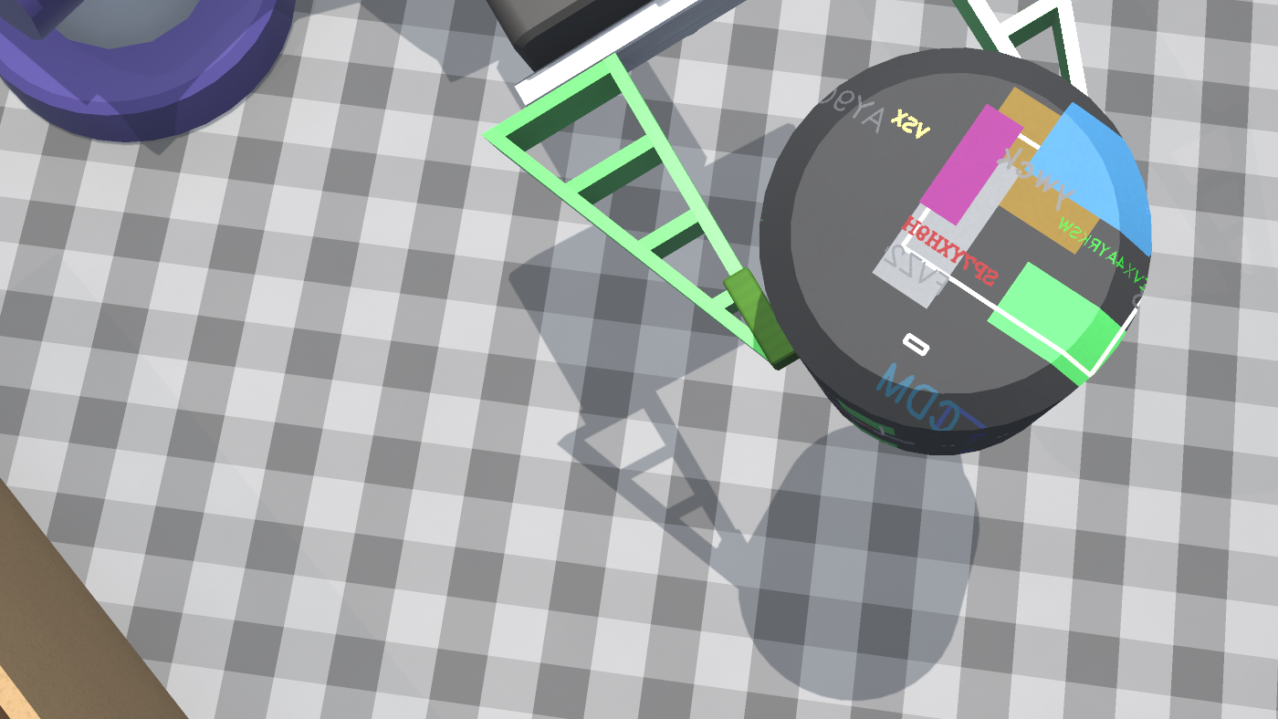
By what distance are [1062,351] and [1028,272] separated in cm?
1.5

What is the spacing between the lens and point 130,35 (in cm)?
71.7

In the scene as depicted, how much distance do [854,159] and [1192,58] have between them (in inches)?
19.79

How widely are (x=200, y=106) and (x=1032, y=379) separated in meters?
0.512

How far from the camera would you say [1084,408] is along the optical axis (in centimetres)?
71.4

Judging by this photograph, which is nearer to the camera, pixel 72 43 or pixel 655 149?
pixel 655 149

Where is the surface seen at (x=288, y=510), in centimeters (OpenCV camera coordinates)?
(-13.9, 6.0, 70.4)

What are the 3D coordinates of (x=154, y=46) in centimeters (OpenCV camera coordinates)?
(-19.8, -12.8, 72.5)

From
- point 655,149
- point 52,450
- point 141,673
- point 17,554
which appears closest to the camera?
point 655,149

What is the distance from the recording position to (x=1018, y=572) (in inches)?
27.36

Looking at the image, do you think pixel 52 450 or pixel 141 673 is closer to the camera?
pixel 141 673

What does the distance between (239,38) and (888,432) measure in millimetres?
450

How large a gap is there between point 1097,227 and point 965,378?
0.034 m

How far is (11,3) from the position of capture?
24.73 inches

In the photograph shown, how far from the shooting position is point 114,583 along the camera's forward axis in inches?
27.41

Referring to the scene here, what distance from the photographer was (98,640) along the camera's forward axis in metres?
0.630

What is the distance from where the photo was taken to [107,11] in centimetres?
69.7

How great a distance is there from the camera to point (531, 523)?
0.702m

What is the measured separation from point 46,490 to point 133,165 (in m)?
0.142

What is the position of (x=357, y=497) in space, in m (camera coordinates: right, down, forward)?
(-0.112, 0.055, 0.706)

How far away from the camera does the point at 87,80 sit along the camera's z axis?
721 mm

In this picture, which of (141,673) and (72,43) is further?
(72,43)

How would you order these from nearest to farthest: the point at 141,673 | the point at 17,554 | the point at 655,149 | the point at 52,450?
1. the point at 655,149
2. the point at 17,554
3. the point at 141,673
4. the point at 52,450
